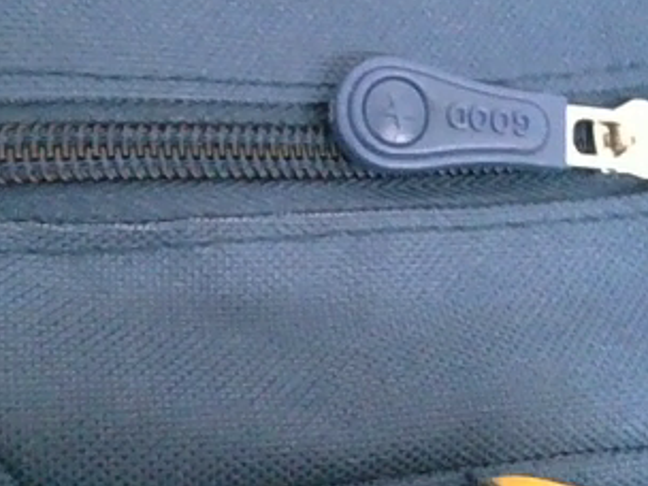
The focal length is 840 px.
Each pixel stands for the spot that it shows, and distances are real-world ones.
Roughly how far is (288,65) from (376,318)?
1.23 inches

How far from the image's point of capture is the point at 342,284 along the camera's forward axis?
94mm

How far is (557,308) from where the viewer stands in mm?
103

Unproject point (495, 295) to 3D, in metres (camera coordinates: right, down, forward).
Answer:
(0.020, 0.006, 0.100)

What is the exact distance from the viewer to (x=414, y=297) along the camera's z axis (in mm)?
97

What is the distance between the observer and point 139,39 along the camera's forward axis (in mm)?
93

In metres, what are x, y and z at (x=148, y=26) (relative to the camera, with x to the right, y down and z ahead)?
(-0.020, -0.025, 0.094)

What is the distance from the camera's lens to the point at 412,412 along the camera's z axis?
95 millimetres

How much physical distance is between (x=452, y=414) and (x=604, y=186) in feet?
0.124

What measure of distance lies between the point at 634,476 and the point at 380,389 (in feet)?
0.107

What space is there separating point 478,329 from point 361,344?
0.58 inches

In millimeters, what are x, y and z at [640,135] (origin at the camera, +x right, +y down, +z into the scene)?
(41, -14, 112)

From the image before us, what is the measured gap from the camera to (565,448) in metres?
0.100

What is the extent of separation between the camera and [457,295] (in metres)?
0.099

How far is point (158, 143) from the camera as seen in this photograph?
9.2 centimetres

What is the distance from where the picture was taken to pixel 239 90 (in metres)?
0.095
